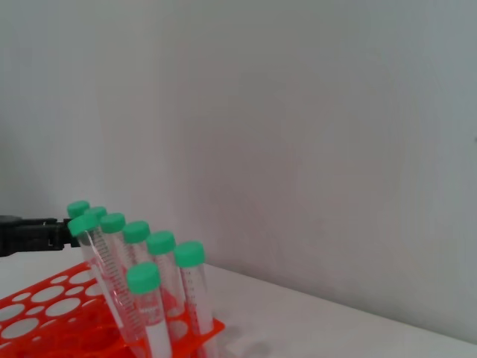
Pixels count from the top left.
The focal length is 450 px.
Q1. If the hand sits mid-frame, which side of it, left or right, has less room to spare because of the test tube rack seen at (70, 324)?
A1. left

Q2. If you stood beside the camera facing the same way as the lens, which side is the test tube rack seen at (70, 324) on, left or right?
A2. left

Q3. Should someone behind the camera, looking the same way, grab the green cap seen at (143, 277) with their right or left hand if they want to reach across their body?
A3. right

